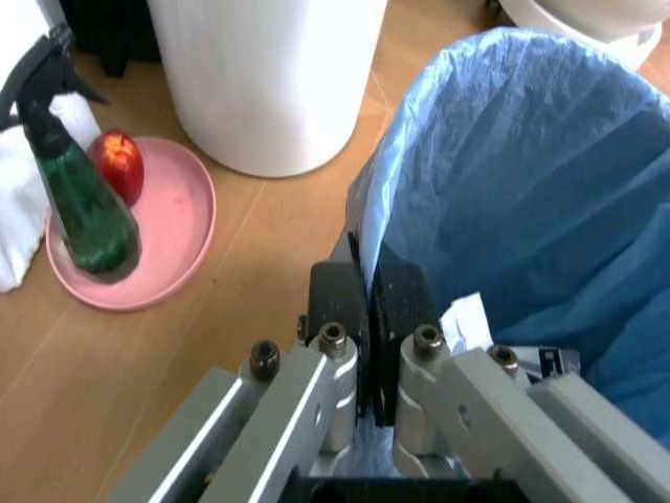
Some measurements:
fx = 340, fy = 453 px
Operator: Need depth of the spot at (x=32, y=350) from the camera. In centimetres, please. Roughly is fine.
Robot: 40
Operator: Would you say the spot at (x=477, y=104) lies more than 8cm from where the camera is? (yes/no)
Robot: Yes.
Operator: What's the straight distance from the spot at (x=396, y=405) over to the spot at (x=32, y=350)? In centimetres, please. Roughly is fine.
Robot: 48
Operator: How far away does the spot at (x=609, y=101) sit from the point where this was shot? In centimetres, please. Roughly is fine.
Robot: 17
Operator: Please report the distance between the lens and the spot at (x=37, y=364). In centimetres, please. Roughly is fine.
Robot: 39
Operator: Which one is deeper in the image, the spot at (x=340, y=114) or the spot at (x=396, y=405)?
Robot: spot at (x=340, y=114)
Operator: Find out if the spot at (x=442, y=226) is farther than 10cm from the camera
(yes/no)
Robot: Yes.
